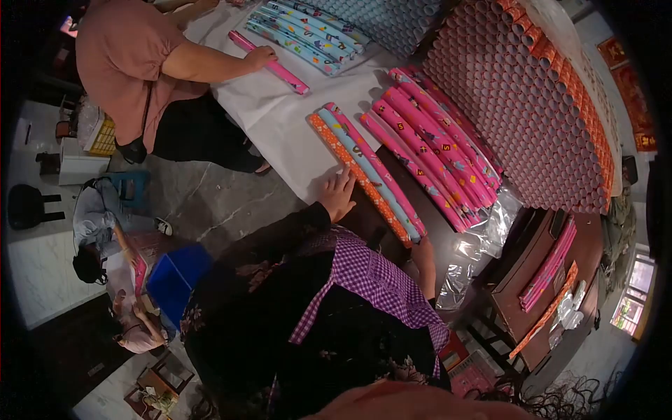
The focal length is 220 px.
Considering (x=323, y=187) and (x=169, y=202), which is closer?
(x=323, y=187)

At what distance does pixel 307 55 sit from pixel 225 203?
119.6 centimetres

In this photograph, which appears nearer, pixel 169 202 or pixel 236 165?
pixel 236 165

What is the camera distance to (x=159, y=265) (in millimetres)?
1043

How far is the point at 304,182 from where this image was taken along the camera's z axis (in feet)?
2.029

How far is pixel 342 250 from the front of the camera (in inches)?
11.71

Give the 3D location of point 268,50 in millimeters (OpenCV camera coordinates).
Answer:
(-226, -538, 546)

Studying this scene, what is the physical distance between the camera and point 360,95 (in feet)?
1.906

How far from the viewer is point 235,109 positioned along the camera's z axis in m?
0.591

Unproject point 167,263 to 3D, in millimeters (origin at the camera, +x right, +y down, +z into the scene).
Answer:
(-1059, 329, 1016)

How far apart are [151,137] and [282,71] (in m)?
0.447

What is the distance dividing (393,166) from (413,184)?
0.079 meters

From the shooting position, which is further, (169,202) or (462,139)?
(169,202)

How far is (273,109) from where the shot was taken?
1.919 feet

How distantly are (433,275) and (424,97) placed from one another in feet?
1.620

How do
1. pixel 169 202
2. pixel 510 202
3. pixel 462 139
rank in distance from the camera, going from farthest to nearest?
pixel 169 202 → pixel 510 202 → pixel 462 139

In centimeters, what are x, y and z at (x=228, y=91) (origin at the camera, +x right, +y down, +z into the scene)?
(-35.9, -39.8, 57.2)

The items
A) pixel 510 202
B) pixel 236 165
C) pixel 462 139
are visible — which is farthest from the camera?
pixel 236 165

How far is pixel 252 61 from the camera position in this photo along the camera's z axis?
0.518 m

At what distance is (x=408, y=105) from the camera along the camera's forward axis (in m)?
0.542

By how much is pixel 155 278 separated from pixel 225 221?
0.695m

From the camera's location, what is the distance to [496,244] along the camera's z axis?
1.981 ft

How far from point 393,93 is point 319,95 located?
8.72 inches
